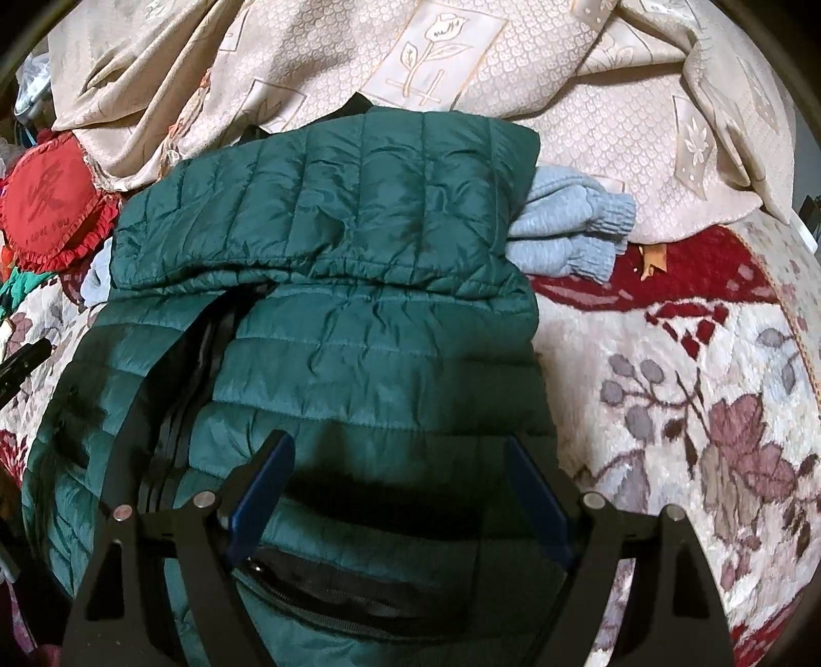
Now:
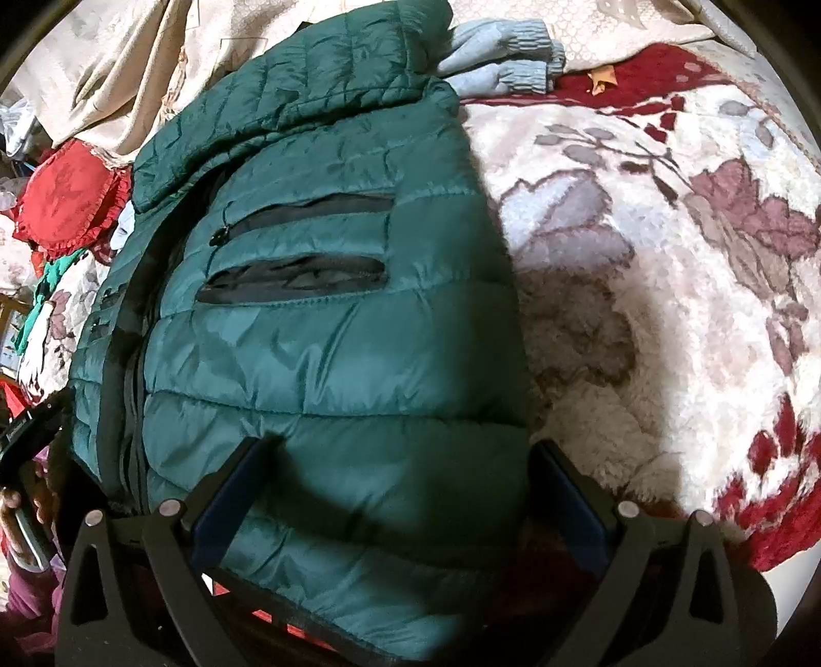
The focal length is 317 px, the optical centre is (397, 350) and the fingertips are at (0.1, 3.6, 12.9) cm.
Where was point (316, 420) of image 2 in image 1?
out of view
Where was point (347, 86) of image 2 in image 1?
[418, 259]
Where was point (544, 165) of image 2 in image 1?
[608, 445]
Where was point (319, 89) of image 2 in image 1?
[381, 247]
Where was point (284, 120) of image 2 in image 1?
[322, 271]
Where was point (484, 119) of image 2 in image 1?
[553, 339]
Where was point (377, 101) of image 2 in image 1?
[450, 291]
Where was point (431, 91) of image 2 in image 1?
[511, 292]
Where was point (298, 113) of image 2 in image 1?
[344, 269]
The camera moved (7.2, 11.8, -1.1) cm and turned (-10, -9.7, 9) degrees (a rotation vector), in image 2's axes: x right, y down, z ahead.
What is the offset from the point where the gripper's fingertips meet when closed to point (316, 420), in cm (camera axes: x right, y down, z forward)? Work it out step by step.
Same point in image 1: out of view, so can't triangulate
Depth by eye ≈ 9.9 cm
Right of the camera = (x - centre x) × depth / focal length = (316 - 397) × 9.9 / 317 = -2.5 cm
Down from the camera = (y - centre y) × depth / focal length = (420 - 350) × 9.9 / 317 = 2.2 cm
Offset = (right, down, depth) - fingertips = (-2.5, 2.2, 9.9) - (0.1, 3.6, 12.9) = (-2.6, -1.4, -3.0) cm
Between the fingers? no
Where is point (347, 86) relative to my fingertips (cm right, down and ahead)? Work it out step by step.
Same point in image 1: (418, 259)
Lens distortion: too large to triangulate
Depth by eye ≈ 18.4 cm
Right of the camera ≈ -4.0 cm
Down from the camera ≈ -21.0 cm
Offset = (right, down, depth) - fingertips = (-4.0, -21.0, 18.4) - (0.1, 3.6, 12.9) = (-4.1, -24.6, 5.5) cm
Between the fingers? no
